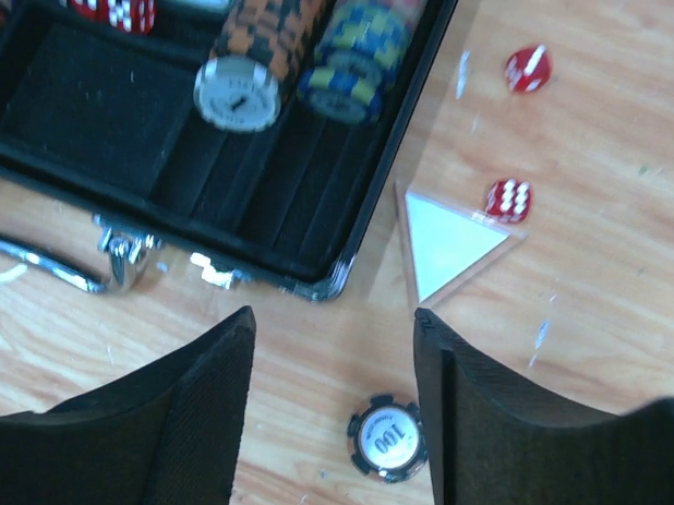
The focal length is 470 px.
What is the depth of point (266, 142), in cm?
23.0
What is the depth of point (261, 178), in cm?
22.1
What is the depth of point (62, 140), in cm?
23.7
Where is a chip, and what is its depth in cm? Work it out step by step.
Pixel: (386, 444)
Endpoints: (377, 395), (393, 483)
Apparent size = √((393 - 377)² + (483 - 395)²) = 89 px
Physical size ≈ 4.0 cm
Distance = focal length · physical size / apparent size = 470 · 4.0 / 89 = 21.1 cm
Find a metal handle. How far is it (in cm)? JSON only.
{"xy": [125, 245], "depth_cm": 20.6}
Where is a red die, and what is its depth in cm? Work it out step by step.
Pixel: (530, 62)
Endpoints: (521, 49), (535, 88)
Apparent size = √((535 - 521)² + (88 - 49)²) = 41 px
Physical size ≈ 2.1 cm
Distance = focal length · physical size / apparent size = 470 · 2.1 / 41 = 24.1 cm
